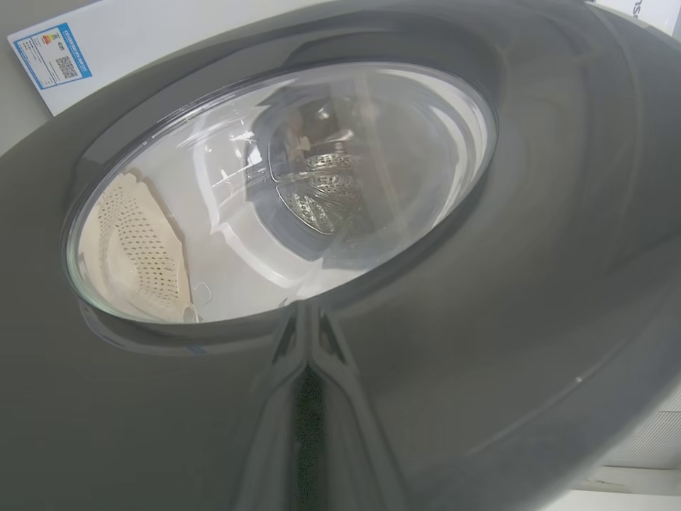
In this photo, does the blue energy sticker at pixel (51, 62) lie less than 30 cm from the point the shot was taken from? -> no
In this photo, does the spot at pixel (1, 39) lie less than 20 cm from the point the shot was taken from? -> no
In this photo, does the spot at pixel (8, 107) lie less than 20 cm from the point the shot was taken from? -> no
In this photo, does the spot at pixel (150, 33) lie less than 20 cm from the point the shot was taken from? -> no
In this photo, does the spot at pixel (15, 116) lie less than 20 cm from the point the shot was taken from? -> no
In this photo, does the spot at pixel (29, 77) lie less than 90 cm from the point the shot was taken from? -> yes
